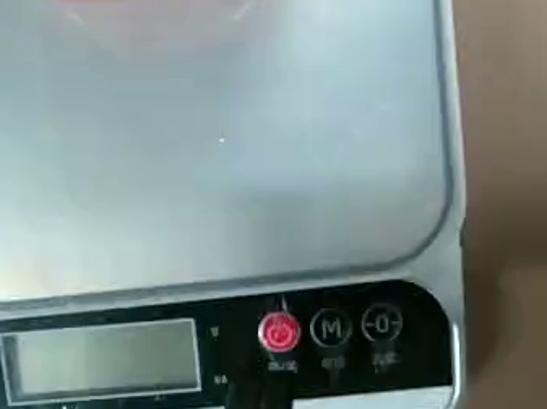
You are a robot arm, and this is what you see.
How far is the scale at (184, 161) from where the picture was taken?
The image puts the scale at (184, 161) at a depth of 159 millimetres.

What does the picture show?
A close view of a digital scale with a shiny metal top, a blank display and a row of round buttons, on a brown surface.

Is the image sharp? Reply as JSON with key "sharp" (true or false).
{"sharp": false}

How much extra distance from the camera does the spot at (521, 289) have compared with the spot at (348, 31)?
Depth-wise, the spot at (521, 289) exceeds the spot at (348, 31) by 41 millimetres.

Report the depth value at the red button at (278, 333).
The camera is separated from the red button at (278, 333) by 180 millimetres.

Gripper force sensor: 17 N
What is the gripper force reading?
17 N

